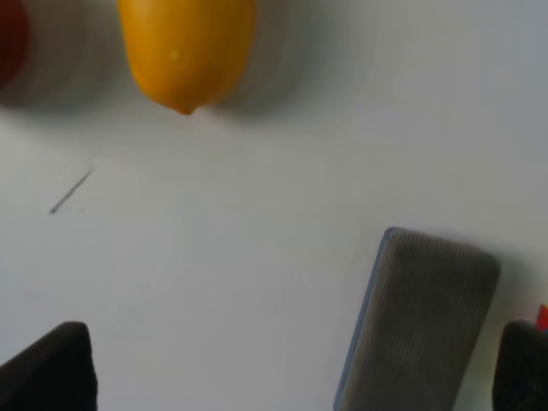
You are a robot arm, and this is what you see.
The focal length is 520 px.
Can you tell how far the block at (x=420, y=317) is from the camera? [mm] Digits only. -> 266
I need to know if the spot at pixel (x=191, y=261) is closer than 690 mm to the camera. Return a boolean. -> True
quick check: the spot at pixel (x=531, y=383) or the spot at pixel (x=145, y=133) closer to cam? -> spot at pixel (x=531, y=383)
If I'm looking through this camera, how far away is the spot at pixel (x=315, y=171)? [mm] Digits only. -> 276
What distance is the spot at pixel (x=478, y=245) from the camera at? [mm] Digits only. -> 280
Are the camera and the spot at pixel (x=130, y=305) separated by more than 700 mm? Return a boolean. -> False
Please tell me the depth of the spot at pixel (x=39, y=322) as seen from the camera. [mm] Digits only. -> 298
